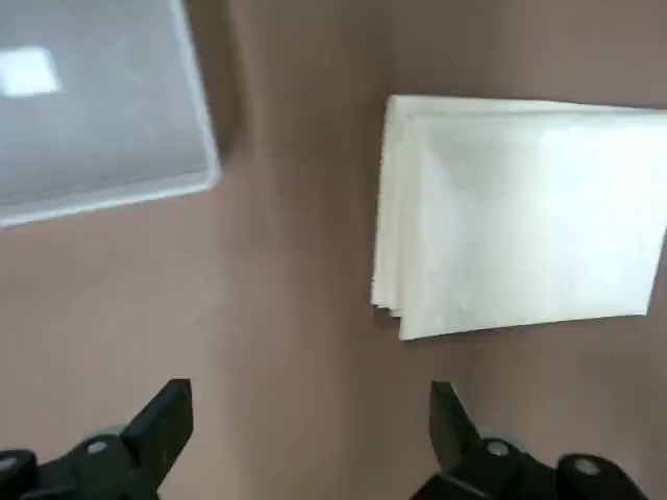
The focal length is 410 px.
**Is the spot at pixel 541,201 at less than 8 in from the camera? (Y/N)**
N.

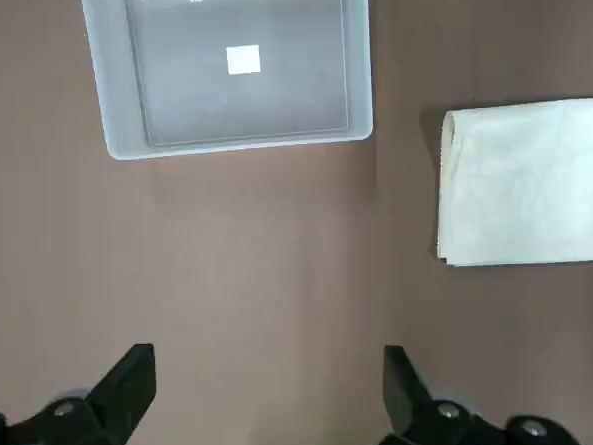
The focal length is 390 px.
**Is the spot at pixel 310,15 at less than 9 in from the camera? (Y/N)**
N.

